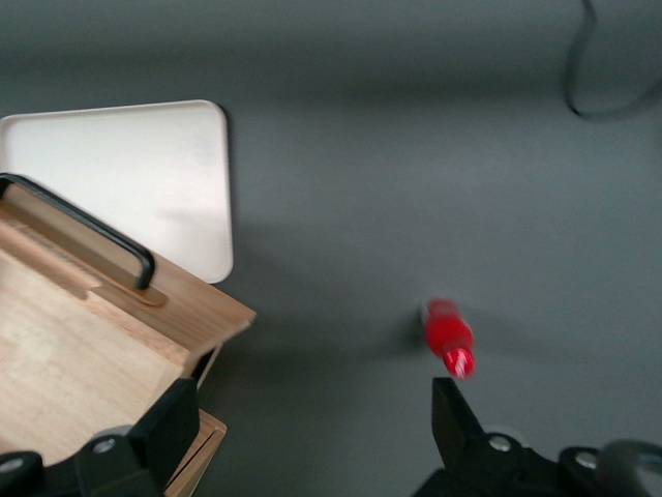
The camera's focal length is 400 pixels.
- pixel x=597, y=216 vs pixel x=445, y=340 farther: pixel x=597, y=216
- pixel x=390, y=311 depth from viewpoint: 22.9 in
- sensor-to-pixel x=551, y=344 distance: 22.0 in
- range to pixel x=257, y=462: 24.8 in
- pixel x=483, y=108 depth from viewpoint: 21.2 in
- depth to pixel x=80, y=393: 13.2 in
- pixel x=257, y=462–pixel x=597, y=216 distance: 24.4 in
